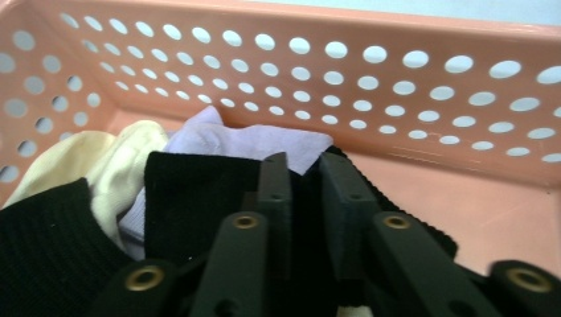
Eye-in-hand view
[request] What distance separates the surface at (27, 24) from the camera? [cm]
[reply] I'd estimate 14.0 centimeters.
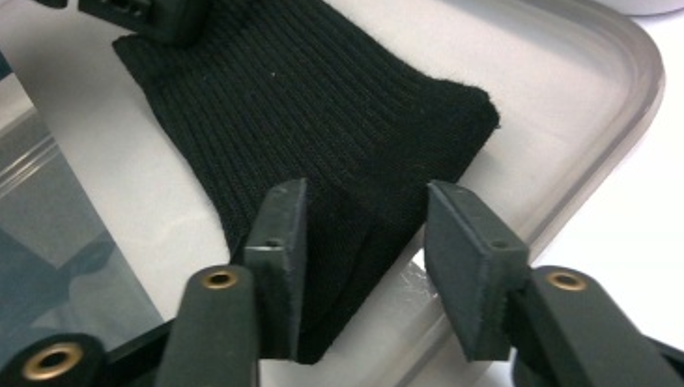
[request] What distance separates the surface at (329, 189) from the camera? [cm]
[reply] I'd estimate 11.0 centimeters.
